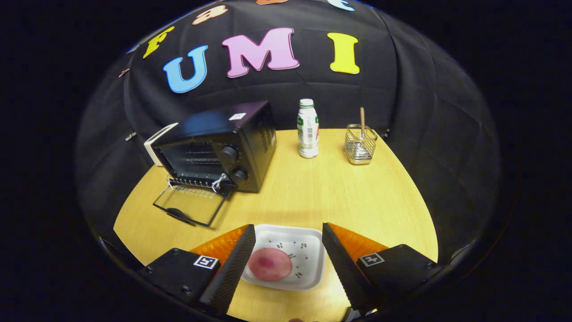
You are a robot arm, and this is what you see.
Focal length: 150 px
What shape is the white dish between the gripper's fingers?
It is roughly square with rounded corners.

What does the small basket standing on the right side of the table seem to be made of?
It seems to be made of metal wire.

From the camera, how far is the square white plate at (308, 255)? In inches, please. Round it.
9 inches.

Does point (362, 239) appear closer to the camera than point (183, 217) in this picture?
Yep.

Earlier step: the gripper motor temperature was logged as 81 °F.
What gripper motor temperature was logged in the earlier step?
The logged gripper motor temperature was 81 °F.

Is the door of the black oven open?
Yes, the oven door is open.

